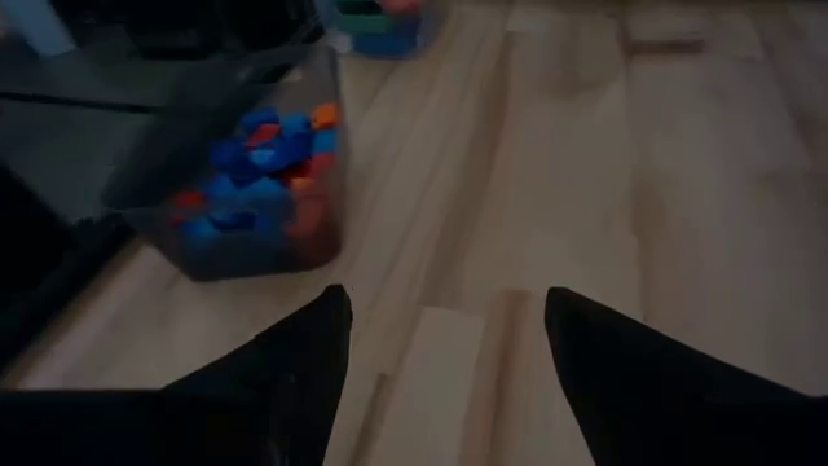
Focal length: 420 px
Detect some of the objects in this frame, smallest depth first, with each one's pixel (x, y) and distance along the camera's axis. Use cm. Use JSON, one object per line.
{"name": "blue plastic block", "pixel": [201, 232], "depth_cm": 27.4}
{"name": "blue plastic block", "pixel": [234, 220], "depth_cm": 27.4}
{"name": "blue plastic block", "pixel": [267, 227], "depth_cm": 27.9}
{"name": "orange plastic block", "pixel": [311, 212], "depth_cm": 28.9}
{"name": "blue plastic block", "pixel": [263, 189], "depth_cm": 31.1}
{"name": "clear plastic bin", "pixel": [168, 189], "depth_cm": 32.3}
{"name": "blue plastic block", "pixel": [243, 172], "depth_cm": 33.8}
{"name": "blue plastic block", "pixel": [264, 155], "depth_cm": 34.4}
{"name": "blue plastic block", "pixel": [324, 141], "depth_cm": 34.6}
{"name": "blue plastic block", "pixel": [295, 149], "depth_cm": 34.8}
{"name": "blue plastic block", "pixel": [224, 154], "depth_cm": 36.1}
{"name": "orange plastic block", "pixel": [264, 133], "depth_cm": 36.2}
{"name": "blue plastic block", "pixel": [293, 124], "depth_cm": 36.5}
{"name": "orange plastic block", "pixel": [324, 117], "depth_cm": 37.6}
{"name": "blue plastic block", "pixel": [251, 121], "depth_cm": 38.2}
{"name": "clear plastic bin", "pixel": [364, 27], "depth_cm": 49.0}

